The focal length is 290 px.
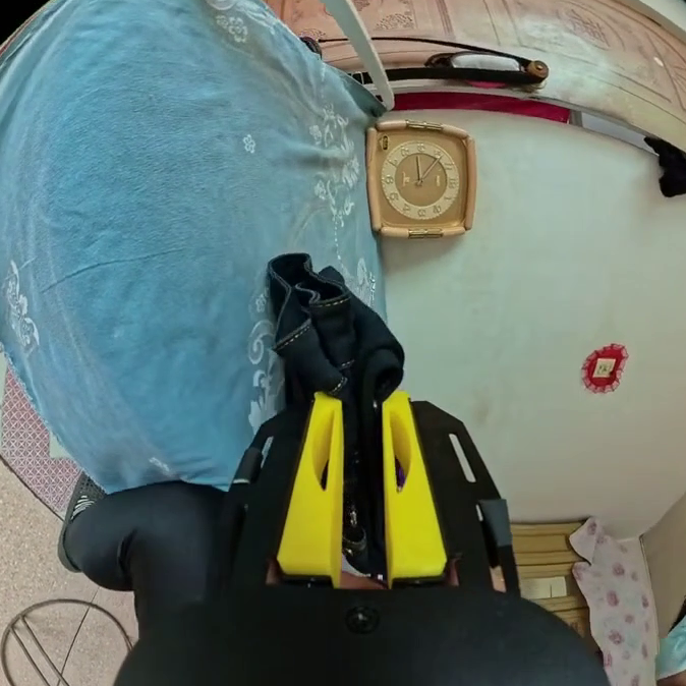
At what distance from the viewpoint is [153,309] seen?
0.253 meters

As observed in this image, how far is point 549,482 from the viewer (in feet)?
6.139

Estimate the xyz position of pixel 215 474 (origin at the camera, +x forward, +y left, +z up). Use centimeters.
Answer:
(34.8, 18.2, -17.5)

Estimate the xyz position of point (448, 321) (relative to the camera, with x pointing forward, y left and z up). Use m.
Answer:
(1.572, -0.594, 0.139)

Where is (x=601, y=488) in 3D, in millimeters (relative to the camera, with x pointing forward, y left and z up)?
(1724, -2412, -1212)

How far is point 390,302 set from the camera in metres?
1.611

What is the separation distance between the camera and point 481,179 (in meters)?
1.213

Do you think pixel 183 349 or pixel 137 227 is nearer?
pixel 137 227

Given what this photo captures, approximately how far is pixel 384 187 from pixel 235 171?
100.9cm

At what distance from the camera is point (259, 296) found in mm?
435

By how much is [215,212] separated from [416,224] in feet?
3.779

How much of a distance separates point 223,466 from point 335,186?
2.496 ft

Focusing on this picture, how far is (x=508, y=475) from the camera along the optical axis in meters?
1.958

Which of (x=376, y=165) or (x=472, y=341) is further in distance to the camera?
(x=472, y=341)

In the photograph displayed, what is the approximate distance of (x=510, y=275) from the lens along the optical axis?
4.476 feet

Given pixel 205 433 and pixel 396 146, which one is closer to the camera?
pixel 205 433

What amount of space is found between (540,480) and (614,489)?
35.99 inches

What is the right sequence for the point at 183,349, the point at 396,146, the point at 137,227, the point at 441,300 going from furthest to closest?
the point at 441,300
the point at 396,146
the point at 183,349
the point at 137,227

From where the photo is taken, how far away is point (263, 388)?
43.9cm

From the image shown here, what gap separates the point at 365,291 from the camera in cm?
115.3

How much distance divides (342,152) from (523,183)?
955mm

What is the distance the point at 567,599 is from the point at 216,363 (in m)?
3.295

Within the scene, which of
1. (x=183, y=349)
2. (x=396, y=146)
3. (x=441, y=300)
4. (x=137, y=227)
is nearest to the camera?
(x=137, y=227)
